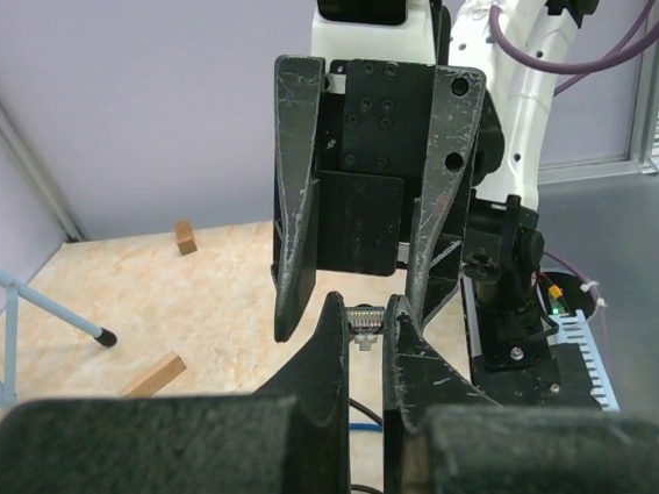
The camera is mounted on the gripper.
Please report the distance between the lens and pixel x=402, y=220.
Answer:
23.7 cm.
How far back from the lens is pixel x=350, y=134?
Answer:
22.9 cm.
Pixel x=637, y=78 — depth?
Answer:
69.0 cm.
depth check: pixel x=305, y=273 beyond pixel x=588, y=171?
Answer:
No.
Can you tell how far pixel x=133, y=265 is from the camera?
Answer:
84.5 cm.
